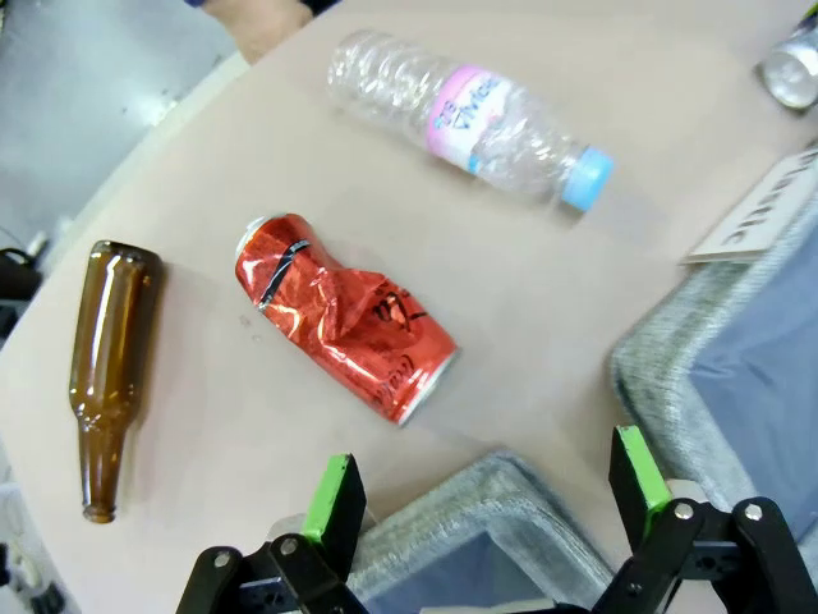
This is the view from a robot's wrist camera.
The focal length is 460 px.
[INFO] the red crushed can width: 52 millimetres
